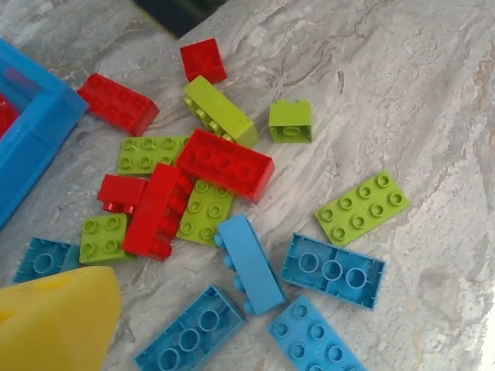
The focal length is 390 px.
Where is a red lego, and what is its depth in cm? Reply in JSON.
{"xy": [129, 111], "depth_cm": 31.7}
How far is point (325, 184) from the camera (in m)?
0.303
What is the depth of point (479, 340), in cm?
25.3
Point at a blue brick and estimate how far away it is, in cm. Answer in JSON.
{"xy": [334, 271], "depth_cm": 25.7}
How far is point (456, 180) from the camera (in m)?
0.299
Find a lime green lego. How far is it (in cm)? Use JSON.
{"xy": [376, 201], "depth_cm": 28.5}
